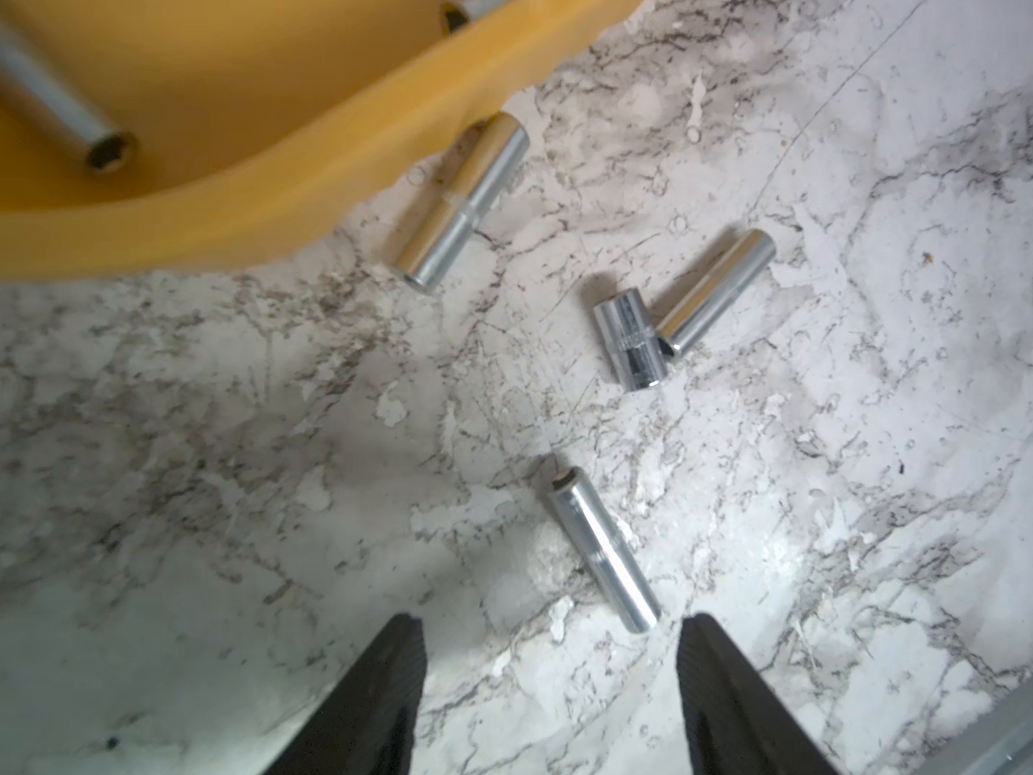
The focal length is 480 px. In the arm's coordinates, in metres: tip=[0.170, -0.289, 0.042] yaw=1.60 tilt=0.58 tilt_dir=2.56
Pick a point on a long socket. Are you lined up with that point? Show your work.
Long socket: at (602, 556)
Going straight down, the gripper lands at: (498, 570)
Error right in the picture ≈ 0.026 m
Error up in the picture ≈ 0.003 m
Picture right, in the arm's axes = (cos(yaw), sin(yaw)) = (cos(1.60), sin(1.60)) = (-0.029, 1.000)
Picture up, in the arm's axes = (-sin(yaw), cos(yaw)) = (-1.000, -0.029)
Move = error right × picture right + error up × picture up = 0.026 × (-0.029, 1.000) + 0.003 × (-1.000, -0.029) = (-0.004, 0.026) m
Target = tip + move = (0.170, -0.289) + (-0.004, 0.026) = (0.166, -0.263) m
Distance to move = √((-0.004)² + 0.026²) = 0.026 m
Lined up (within 0.02 m)? 0.026 ≥ 0.02, so no
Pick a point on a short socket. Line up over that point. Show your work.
Short socket: at (629, 344)
Going straight down, the gripper lands at: (498, 570)
Error right in the picture ≈ 0.035 m
Error up in the picture ≈ 0.055 m
Picture right, in the arm's axes = (cos(yaw), sin(yaw)) = (cos(1.60), sin(1.60)) = (-0.029, 1.000)
Picture up, in the arm's axes = (-sin(yaw), cos(yaw)) = (-1.000, -0.029)
Move = error right × picture right + error up × picture up = 0.035 × (-0.029, 1.000) + 0.055 × (-1.000, -0.029) = (-0.056, 0.033) m
Target = tip + move = (0.170, -0.289) + (-0.056, 0.033) = (0.114, -0.256) m
Distance to move = √((-0.056)² + 0.033²) = 0.065 m
Already lined up (within 0.02 m)? 0.065 ≥ 0.02, so no
